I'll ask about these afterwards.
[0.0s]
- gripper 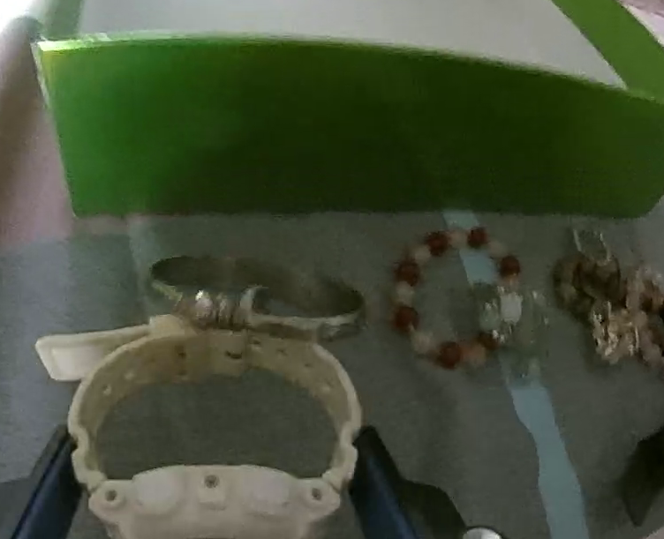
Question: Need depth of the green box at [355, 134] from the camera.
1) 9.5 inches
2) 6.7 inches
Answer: 2

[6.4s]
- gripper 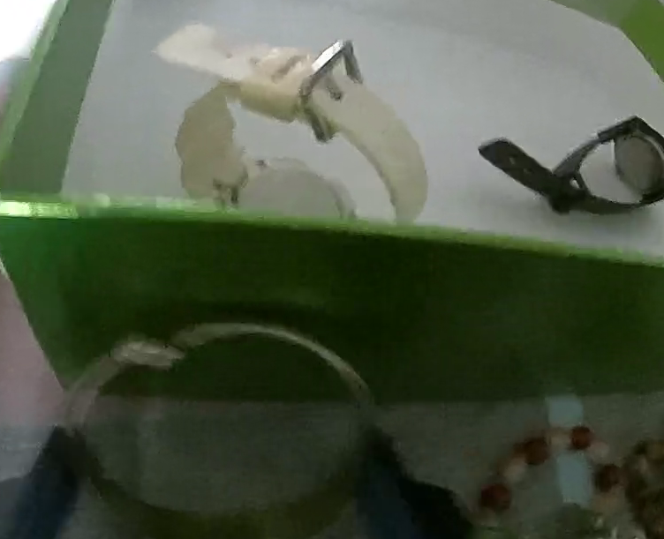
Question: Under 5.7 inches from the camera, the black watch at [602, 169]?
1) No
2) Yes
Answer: 1

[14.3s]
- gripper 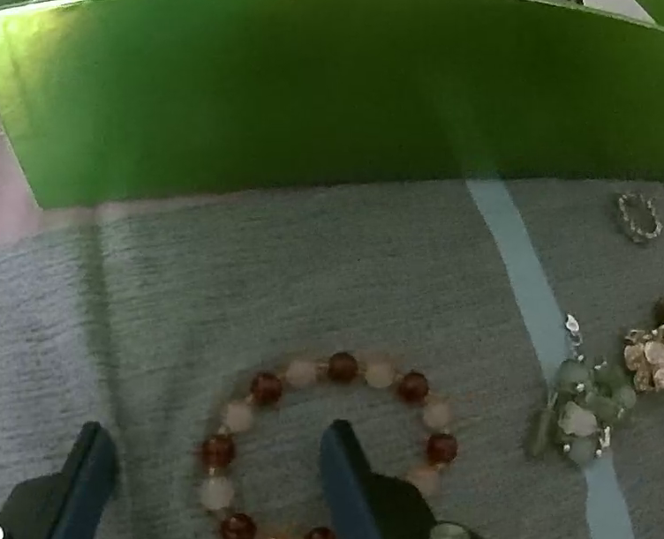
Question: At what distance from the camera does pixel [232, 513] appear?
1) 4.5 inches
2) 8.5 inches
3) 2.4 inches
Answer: 1

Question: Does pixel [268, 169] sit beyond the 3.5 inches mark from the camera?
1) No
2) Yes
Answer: 2

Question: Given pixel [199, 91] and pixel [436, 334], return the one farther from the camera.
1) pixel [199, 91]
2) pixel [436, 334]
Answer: 2

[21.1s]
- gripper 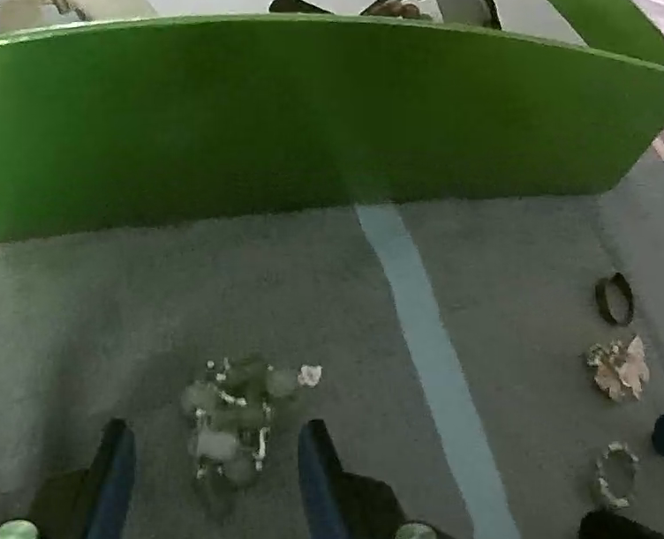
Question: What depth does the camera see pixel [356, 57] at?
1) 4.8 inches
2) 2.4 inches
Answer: 1

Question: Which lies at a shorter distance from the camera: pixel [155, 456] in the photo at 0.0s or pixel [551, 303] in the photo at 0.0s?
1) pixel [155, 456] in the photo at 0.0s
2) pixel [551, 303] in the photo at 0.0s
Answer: 1

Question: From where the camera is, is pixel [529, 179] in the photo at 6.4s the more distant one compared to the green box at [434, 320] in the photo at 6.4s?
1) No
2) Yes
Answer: 2

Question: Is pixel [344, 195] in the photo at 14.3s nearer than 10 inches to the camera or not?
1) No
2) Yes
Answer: 2

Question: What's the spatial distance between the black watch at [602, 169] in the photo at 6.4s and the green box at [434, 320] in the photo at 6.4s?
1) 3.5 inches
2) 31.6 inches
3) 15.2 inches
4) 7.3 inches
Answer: 4

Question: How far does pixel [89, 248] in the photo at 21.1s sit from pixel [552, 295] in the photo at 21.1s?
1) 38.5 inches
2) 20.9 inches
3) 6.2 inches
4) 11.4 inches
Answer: 3

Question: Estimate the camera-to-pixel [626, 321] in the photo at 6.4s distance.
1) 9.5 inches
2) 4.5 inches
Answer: 2

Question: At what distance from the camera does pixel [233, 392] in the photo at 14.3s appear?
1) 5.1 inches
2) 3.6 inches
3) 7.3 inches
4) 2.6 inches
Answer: 1

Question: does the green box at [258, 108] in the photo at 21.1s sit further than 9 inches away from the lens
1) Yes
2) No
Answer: 2

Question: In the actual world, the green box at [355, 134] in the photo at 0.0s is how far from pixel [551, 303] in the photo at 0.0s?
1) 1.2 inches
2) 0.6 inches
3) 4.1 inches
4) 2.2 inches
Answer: 3

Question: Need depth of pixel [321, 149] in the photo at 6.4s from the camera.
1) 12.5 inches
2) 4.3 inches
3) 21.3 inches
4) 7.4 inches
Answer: 4

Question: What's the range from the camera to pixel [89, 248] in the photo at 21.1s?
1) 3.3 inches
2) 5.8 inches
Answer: 2

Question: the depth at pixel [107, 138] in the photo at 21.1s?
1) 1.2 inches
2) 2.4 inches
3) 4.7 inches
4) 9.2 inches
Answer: 3

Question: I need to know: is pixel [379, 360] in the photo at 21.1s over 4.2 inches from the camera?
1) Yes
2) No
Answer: 1

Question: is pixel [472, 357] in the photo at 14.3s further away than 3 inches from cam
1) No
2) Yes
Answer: 2

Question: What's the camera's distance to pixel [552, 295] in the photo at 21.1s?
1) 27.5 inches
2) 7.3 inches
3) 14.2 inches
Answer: 2

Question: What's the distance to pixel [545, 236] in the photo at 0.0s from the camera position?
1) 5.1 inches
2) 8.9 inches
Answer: 2

